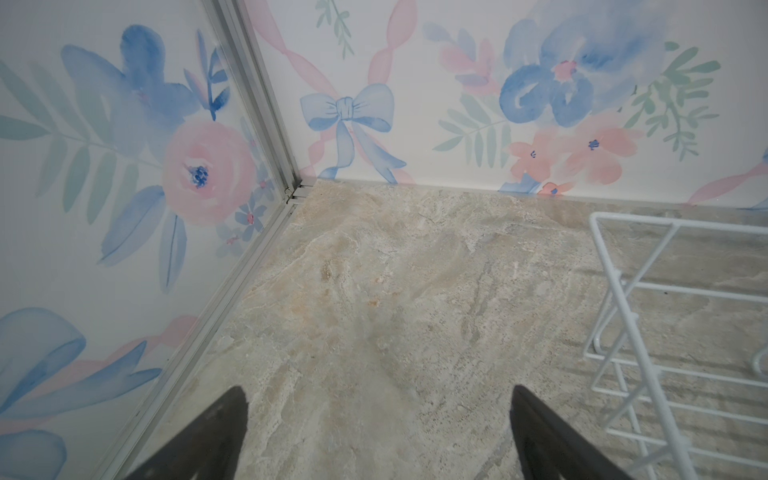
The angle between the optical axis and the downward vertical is 44 degrees.
